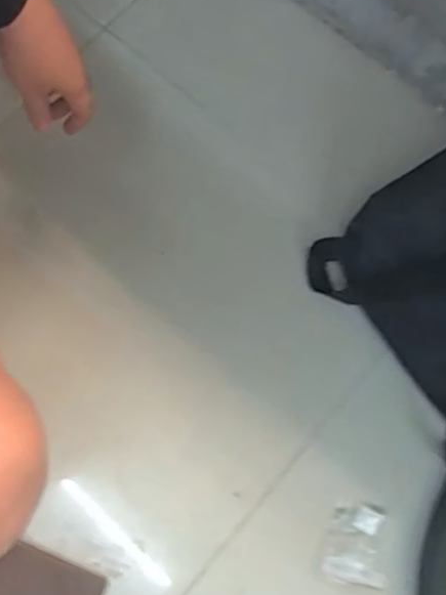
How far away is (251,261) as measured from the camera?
2.947 feet

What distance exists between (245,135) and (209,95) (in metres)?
0.080

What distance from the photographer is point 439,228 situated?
66.7 cm

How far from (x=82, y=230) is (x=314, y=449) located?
42.7 cm

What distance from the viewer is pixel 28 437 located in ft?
1.292

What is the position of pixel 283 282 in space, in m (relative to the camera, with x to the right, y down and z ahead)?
(0.080, -0.023, 0.891)

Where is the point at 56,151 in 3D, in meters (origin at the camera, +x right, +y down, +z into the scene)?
(-0.240, -0.212, 0.888)

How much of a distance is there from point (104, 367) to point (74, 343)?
0.171 feet

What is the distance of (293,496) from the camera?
0.831 metres

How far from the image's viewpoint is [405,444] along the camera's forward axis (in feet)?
2.790

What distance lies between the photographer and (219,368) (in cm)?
87.5

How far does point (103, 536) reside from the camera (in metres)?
0.800

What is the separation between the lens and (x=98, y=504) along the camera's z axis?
811mm

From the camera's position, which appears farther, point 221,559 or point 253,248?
point 253,248

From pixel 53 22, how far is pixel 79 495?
565 millimetres

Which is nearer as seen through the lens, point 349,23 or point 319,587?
point 319,587

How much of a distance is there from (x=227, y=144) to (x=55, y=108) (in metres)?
0.304

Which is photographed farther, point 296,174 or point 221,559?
point 296,174

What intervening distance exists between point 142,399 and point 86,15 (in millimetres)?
559

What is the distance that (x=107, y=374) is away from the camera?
857 millimetres

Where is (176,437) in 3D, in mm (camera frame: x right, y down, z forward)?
(-62, 182, 845)
